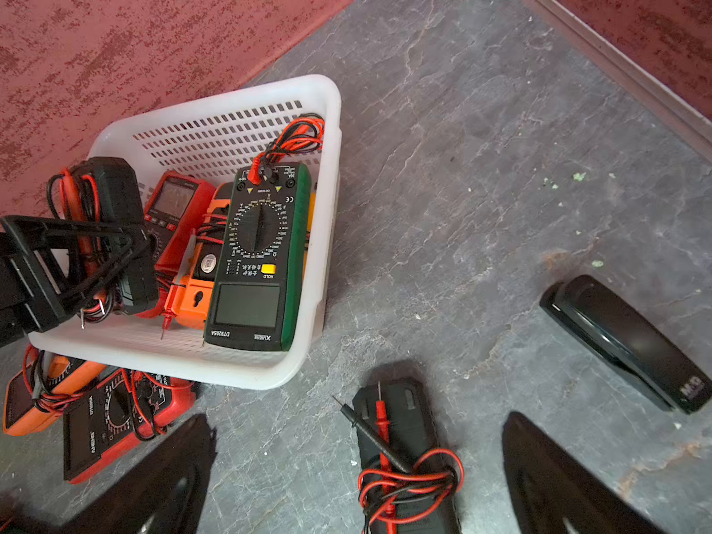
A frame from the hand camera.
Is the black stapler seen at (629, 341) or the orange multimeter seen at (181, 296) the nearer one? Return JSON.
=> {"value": "black stapler"}
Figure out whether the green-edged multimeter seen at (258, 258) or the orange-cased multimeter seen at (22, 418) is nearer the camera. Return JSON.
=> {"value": "green-edged multimeter"}
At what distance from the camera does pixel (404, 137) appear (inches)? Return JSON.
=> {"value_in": 14.0}
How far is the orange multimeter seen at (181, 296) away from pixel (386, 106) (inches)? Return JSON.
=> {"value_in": 12.6}
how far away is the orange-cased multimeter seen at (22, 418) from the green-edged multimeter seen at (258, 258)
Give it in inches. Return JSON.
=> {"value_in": 15.4}
